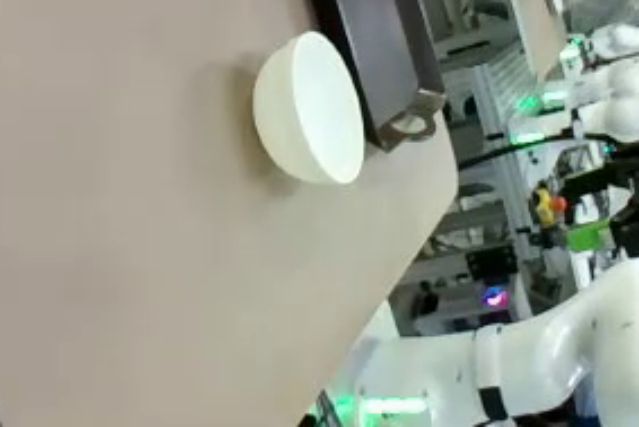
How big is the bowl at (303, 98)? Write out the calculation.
Actual span ≈ 10.4 cm
Edge pixels: (285, 47), (331, 184)
Apparent span = √((331 - 285)² + (184 - 47)²) = 145 px
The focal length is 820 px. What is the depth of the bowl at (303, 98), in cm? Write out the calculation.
Distance = focal length · actual span / apparent span = 820 · 10.4 / 145 = 58.8 cm
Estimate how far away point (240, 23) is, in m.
0.63
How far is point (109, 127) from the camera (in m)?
0.46
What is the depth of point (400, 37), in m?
0.94
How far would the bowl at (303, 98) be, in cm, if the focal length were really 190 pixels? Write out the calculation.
Distance = focal length · actual span / apparent span = 190 · 10.4 / 145 = 13.6 cm
